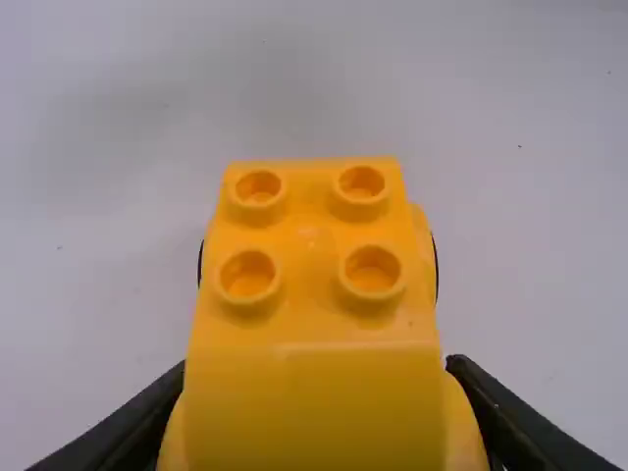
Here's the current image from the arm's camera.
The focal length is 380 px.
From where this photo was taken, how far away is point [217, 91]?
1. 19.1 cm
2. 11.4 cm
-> 1
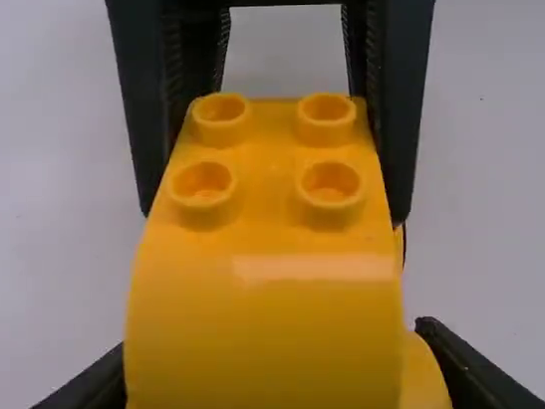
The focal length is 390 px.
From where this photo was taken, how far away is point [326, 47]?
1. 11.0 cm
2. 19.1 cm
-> 2
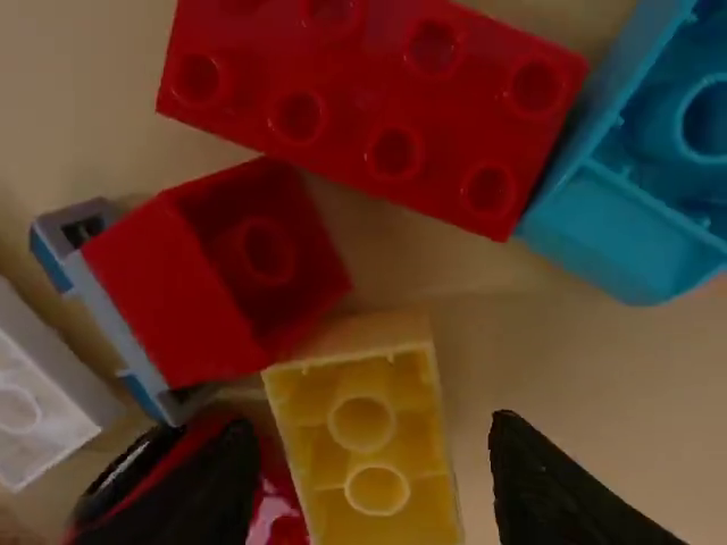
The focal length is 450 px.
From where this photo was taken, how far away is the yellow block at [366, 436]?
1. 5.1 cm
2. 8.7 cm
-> 2
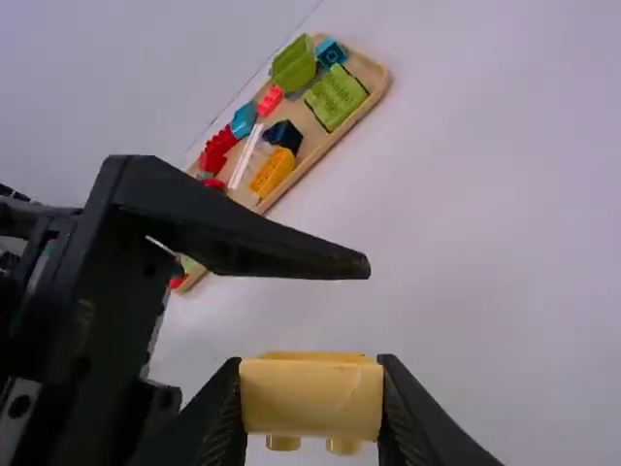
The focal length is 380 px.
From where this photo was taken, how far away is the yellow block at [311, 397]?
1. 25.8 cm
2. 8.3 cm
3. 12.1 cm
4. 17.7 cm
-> 2
